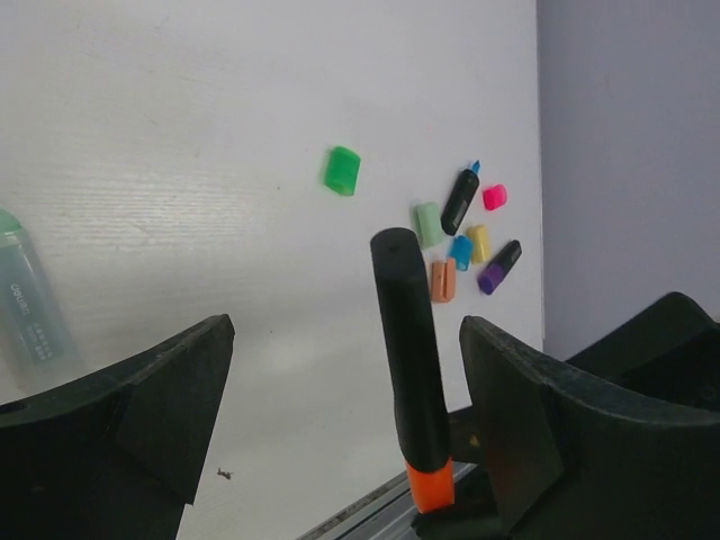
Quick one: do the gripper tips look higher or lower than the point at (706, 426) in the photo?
higher

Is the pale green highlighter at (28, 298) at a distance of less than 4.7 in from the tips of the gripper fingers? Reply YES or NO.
NO

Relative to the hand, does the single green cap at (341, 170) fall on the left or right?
left

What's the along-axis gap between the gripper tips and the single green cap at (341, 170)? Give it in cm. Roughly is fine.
19 cm

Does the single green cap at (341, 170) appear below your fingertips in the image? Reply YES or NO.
NO

